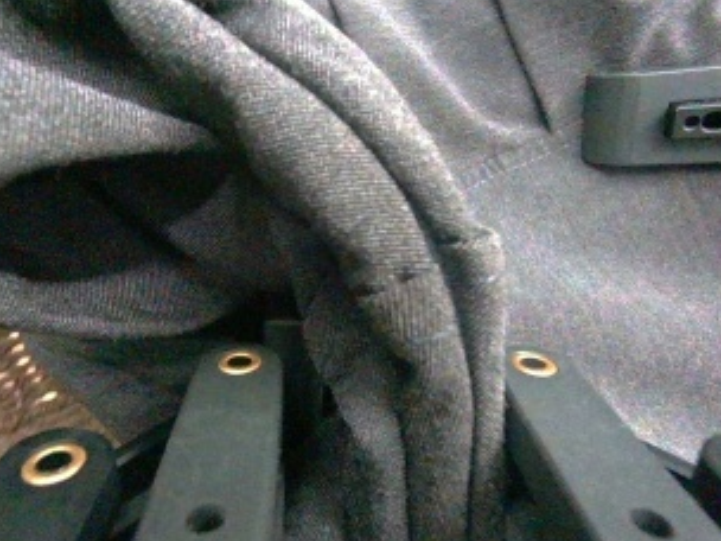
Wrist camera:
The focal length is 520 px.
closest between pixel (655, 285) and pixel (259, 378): pixel (259, 378)
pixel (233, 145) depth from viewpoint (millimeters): 66
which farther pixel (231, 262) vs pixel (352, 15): pixel (352, 15)
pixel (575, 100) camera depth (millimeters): 147
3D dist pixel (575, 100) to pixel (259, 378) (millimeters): 122
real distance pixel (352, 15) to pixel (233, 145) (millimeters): 89
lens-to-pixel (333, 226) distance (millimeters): 61
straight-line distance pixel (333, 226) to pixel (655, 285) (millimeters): 101
